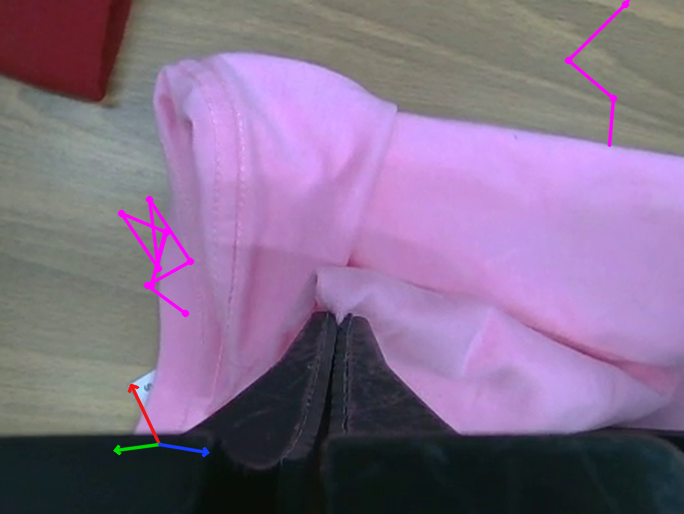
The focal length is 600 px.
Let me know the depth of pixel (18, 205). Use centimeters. Pixel (18, 205) sits about 21.1 cm away.
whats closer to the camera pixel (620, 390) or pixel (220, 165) Pretty sure it's pixel (220, 165).
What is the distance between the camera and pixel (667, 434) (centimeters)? Depth: 23.5 cm.
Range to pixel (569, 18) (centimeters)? It's about 23.4 cm away.
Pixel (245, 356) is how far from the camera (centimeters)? 19.8 cm or so.
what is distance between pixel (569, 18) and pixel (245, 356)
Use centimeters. I'd say 18.0 cm.
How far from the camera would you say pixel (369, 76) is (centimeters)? Pixel (369, 76) sits about 22.5 cm away.
